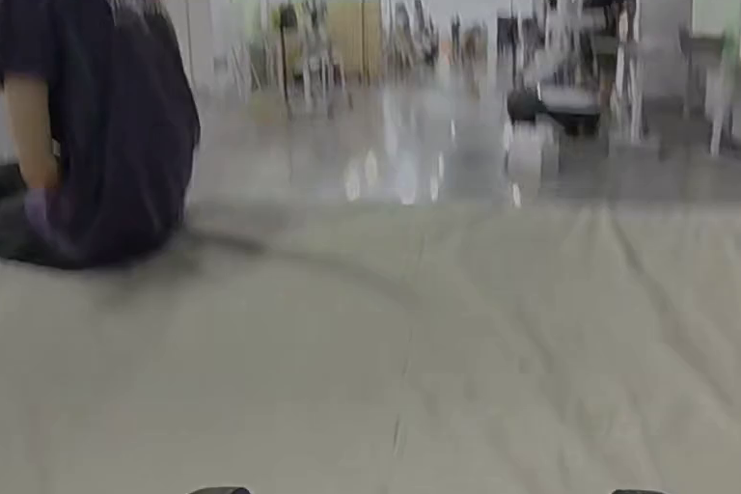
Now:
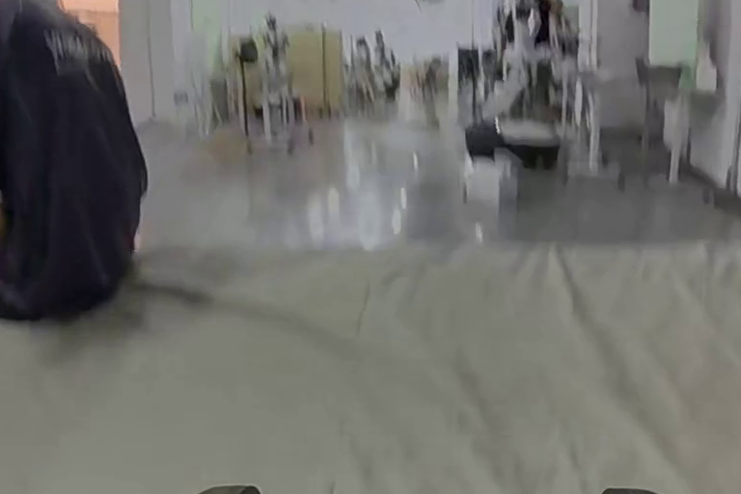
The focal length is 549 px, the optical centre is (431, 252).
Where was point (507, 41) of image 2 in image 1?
[550, 8]
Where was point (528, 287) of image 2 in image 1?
[581, 241]
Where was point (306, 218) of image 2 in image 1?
[345, 182]
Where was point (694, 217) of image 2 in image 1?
[736, 189]
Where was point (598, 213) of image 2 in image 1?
[640, 182]
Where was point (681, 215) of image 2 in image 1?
[723, 187]
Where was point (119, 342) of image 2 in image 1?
[175, 288]
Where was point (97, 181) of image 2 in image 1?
[152, 132]
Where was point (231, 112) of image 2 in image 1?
[270, 77]
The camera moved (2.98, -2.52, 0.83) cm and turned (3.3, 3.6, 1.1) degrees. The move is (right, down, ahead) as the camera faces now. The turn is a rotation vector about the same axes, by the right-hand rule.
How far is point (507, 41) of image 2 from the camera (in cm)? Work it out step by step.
In image 1: (550, 8)
Lens distortion: too large to triangulate
Depth by eye ~ 390.3 cm
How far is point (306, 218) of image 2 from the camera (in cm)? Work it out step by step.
In image 1: (345, 182)
Lens distortion: small
With the camera's turn undone = (345, 182) rotated by (-3.3, -3.6, -1.1) degrees = (309, 215)
Disparity in x = 309 - 306 = 3 px, too small to triangulate
Depth by eye ~ 312.9 cm
